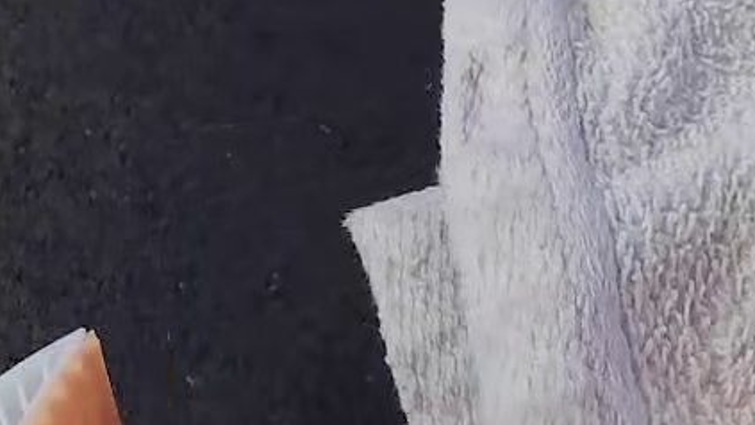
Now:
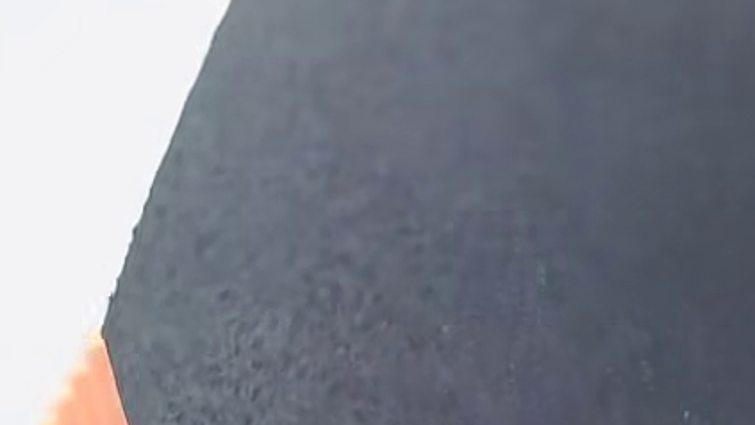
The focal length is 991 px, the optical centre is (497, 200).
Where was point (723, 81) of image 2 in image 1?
out of view
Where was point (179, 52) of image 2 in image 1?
out of view
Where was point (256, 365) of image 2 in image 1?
out of view
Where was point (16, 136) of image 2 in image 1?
out of view
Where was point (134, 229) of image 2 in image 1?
out of view
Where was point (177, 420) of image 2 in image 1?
out of view
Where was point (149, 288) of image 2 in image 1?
out of view
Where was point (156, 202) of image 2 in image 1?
out of view
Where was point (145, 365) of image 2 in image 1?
out of view
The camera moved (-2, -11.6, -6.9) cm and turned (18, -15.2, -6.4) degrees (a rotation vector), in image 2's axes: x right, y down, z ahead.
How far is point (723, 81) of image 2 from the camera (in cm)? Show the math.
Match in image 1: out of view, so can't triangulate
Depth by eye ≈ 40.5 cm
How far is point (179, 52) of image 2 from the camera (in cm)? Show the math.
Match in image 1: out of view, so can't triangulate
Depth by eye ≈ 48.7 cm
